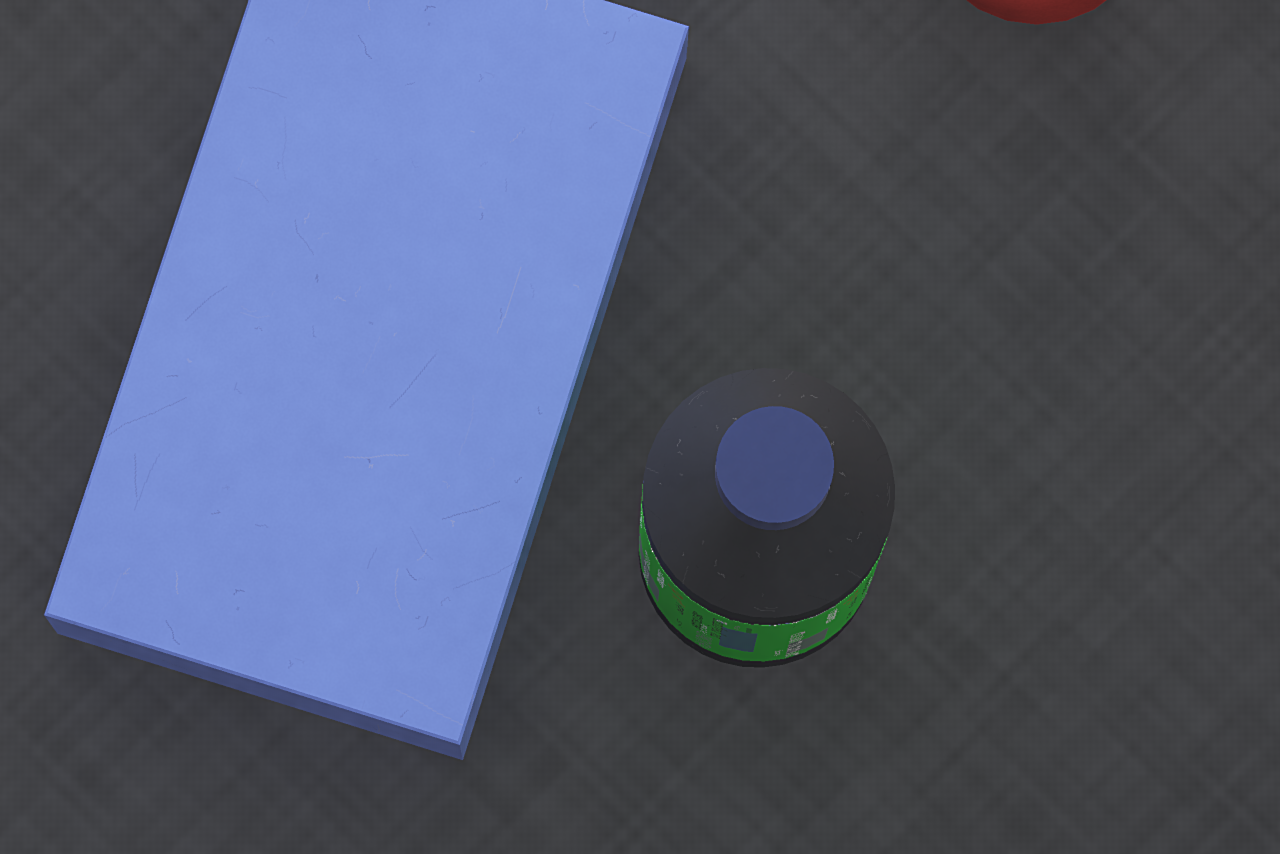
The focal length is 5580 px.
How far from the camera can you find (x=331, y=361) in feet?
5.036

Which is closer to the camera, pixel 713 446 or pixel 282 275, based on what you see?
pixel 713 446

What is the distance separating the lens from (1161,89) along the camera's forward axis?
1.592 meters

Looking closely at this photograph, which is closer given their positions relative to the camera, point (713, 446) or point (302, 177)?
point (713, 446)

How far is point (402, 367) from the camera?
1.535m

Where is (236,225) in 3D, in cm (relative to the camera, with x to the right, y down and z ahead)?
(-11.1, -5.6, 154.1)

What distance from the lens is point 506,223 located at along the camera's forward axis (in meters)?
1.542

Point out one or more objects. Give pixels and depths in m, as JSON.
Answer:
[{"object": "bottle", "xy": [763, 516], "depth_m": 1.416}]

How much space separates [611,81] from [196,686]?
205mm

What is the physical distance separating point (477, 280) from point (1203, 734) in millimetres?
240

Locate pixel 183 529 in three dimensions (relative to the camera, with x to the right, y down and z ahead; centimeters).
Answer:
(-12.5, 2.8, 152.7)

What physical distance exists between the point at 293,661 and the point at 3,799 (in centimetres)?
9.8

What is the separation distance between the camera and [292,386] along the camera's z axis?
1534 mm

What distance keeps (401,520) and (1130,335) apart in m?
0.217

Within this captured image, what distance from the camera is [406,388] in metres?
1.534

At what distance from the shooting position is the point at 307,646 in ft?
4.993

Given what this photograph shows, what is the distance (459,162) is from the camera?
1545 mm
